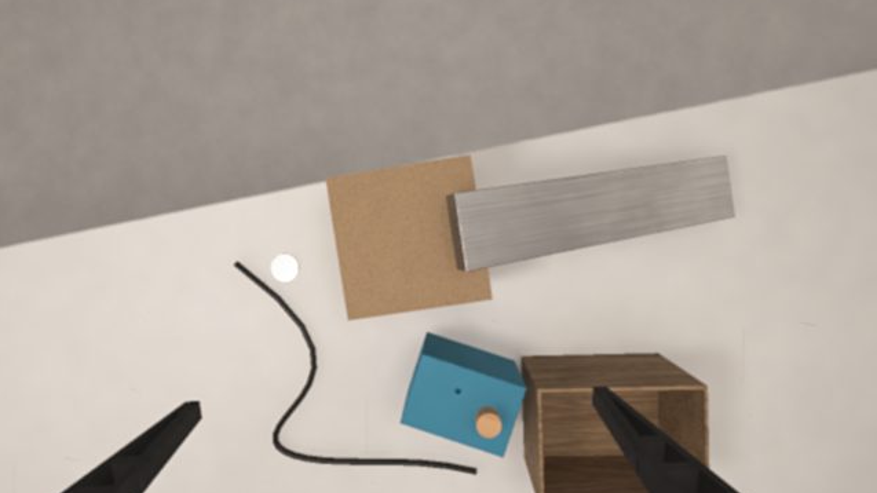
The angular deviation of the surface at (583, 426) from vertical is 90°.
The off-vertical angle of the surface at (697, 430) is 0°.
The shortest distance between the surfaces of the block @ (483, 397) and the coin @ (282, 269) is 120 mm.
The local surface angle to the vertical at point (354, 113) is 90°.
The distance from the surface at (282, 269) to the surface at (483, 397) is 192 mm.
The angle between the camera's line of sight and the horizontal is 85°.
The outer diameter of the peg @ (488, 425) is 17 mm.
